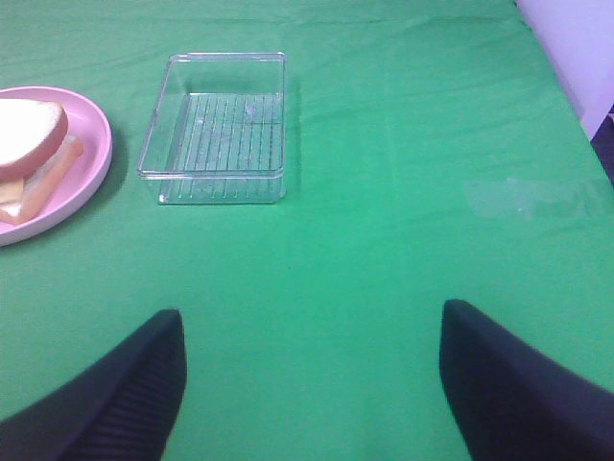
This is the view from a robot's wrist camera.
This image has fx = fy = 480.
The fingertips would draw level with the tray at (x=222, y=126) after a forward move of 43.9 centimeters.
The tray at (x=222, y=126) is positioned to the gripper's left.
